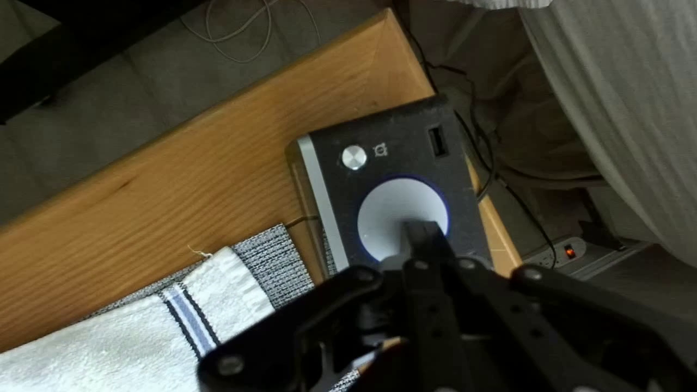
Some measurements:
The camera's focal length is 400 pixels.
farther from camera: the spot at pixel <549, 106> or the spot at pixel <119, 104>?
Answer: the spot at pixel <119, 104>
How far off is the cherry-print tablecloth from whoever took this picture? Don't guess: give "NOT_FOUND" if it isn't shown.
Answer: NOT_FOUND
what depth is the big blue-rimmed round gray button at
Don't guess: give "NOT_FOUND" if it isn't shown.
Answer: about 17.0 cm
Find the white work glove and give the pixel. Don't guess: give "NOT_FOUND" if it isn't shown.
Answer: NOT_FOUND
